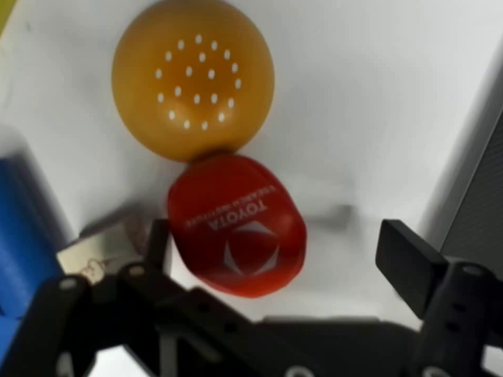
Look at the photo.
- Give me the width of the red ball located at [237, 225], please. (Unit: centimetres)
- 4.8 centimetres
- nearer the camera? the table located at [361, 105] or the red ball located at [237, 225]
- the red ball
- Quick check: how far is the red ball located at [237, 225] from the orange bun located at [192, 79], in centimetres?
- 5.8 centimetres
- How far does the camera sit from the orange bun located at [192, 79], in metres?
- 0.148 metres
